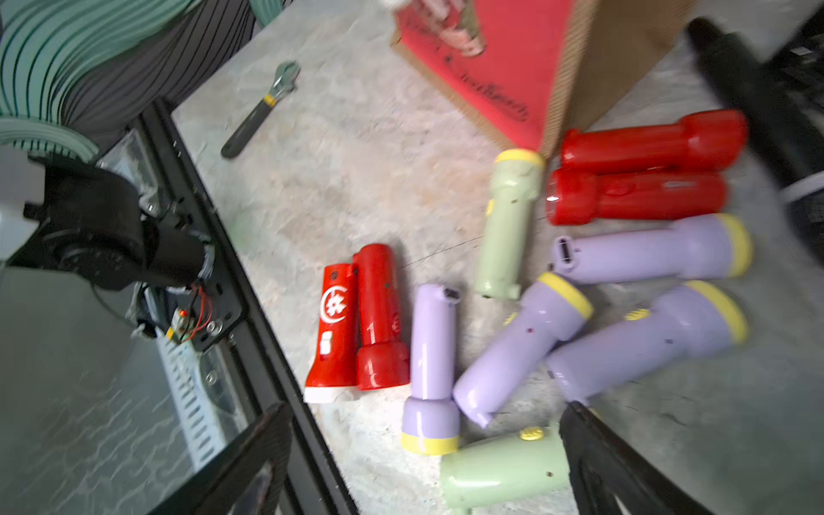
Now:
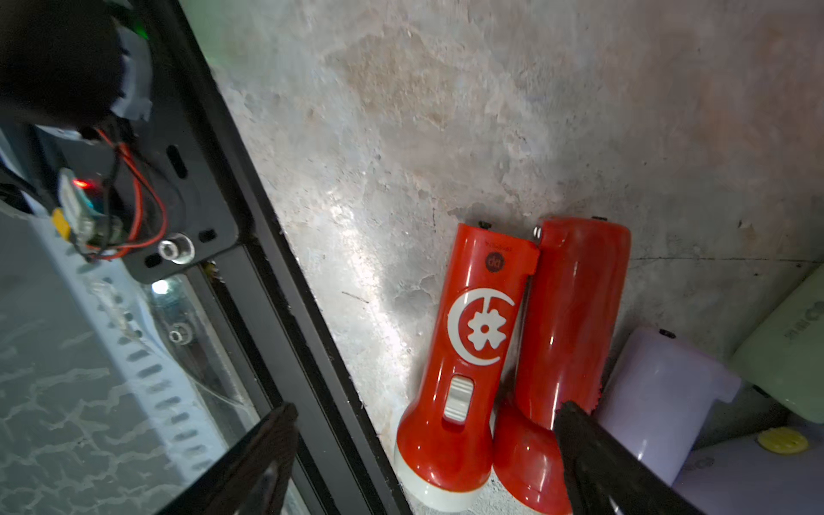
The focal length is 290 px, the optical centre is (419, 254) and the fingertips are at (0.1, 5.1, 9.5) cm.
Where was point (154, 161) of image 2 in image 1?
[210, 291]
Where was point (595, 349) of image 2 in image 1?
[381, 296]
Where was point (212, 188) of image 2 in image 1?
[232, 297]
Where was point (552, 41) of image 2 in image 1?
[356, 196]
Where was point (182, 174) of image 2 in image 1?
[221, 293]
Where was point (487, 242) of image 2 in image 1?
[331, 268]
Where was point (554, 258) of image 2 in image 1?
[360, 266]
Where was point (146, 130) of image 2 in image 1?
[209, 280]
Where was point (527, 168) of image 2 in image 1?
[358, 241]
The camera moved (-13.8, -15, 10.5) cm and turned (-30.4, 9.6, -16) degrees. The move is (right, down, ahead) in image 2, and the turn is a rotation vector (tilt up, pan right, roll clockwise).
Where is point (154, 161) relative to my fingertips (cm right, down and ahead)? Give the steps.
Match in image 1: (210, 291)
Lens distortion: small, but non-square pixels can throw off triangulation
Depth by eye ≈ 14.2 cm
Right of the camera ≈ -13.1 cm
Down from the camera ≈ -4.3 cm
From the fingertips = (right, down, depth) - fingertips = (-13.1, -4.3, 14.2) - (0.1, 5.1, 9.5) = (-13.2, -9.4, 4.7) cm
If I closed now, would that point be between the fingertips? no
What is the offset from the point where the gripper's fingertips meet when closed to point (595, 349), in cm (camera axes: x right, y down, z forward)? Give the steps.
Match in image 1: (381, 296)
Lens distortion: small
With the camera's turn undone = (381, 296) rotated by (30.4, -9.6, 16) degrees = (336, 114)
Disparity in x = 336 - 595 = -259 px
Pixels from centre = 336 - 419 = -83 px
Depth = (focal length * move right - pixels from centre * move ahead) / disparity = (290 * (-13.8) - (-83) * 10.5) / (-259) = (-4002 - (-871.5)) / (-259) = -3130.5 / (-259) = 12.1 cm
Right of the camera ≈ 7.3 cm
Down from the camera ≈ 3.7 cm
From the fingertips = (right, down, depth) - fingertips = (7.3, 3.7, 12.1) - (0.1, 5.1, 9.5) = (7.2, -1.4, 2.6) cm
If I closed now, would that point be between the fingertips? no
